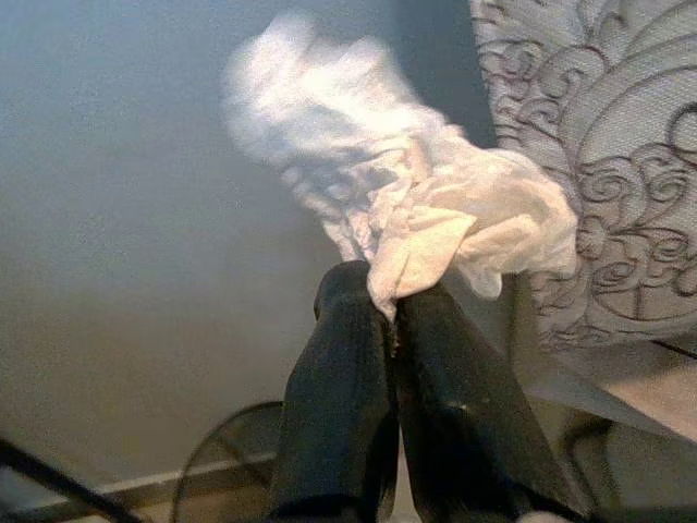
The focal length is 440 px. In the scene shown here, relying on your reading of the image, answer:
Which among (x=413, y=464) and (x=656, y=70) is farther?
(x=656, y=70)

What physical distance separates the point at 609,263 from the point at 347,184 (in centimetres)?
15.0

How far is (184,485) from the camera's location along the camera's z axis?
2.643 feet

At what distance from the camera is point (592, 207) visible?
190 millimetres

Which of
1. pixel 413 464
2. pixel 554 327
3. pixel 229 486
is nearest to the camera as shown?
pixel 413 464

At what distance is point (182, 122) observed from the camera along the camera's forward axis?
385 millimetres

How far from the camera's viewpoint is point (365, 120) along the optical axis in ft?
0.33

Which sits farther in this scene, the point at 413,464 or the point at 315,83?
the point at 315,83

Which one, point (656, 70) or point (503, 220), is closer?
point (503, 220)

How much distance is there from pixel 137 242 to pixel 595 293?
0.42 metres

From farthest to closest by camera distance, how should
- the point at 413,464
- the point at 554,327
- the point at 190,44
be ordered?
1. the point at 190,44
2. the point at 554,327
3. the point at 413,464

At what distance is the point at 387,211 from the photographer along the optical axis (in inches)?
3.59

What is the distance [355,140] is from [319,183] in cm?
1.6

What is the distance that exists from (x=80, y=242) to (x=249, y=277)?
17.6 cm

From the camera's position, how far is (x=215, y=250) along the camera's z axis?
47.6 centimetres

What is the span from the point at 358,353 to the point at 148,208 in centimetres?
42.8

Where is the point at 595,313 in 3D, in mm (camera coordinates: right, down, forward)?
(121, 28, 216)

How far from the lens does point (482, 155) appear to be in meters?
0.10

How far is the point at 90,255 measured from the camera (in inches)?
18.29

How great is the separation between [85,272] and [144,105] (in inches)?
8.37

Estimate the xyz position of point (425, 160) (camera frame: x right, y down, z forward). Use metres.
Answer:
(0.017, -0.021, 0.098)

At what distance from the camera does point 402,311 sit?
0.07m

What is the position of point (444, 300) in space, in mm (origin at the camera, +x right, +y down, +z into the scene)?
(16, 7, 74)
